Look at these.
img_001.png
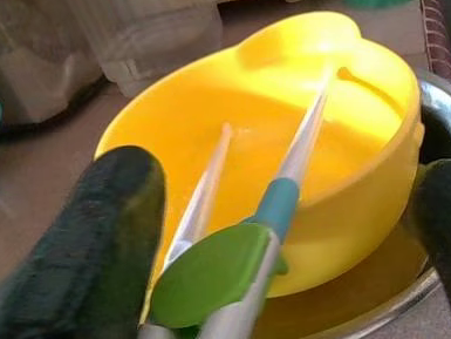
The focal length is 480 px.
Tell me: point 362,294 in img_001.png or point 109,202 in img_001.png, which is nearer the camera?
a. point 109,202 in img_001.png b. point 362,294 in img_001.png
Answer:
a
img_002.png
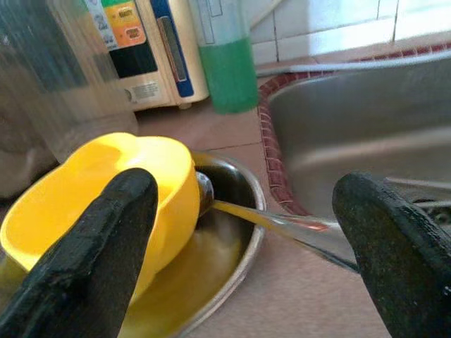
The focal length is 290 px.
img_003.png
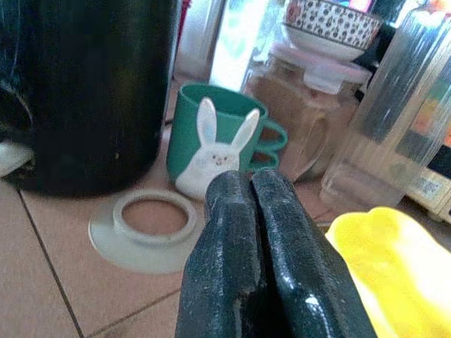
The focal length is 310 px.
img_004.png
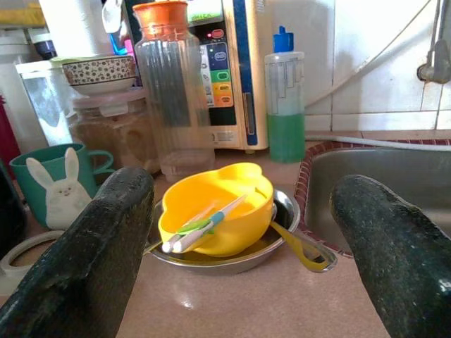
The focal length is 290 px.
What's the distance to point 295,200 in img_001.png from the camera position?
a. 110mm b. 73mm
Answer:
a
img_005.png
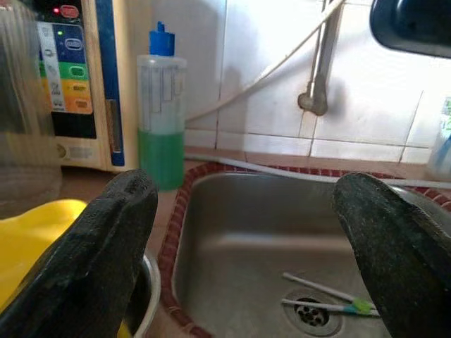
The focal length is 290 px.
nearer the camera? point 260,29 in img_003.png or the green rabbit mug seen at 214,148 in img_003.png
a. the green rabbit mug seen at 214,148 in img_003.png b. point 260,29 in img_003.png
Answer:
a
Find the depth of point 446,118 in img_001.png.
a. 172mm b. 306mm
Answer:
a
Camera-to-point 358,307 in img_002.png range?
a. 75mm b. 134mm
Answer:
b
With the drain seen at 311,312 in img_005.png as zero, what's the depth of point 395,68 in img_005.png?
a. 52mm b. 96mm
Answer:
b
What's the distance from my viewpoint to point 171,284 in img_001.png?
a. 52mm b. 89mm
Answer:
b
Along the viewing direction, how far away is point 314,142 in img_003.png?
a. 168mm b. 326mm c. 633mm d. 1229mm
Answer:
b
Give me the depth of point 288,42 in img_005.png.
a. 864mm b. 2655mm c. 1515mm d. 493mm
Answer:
d
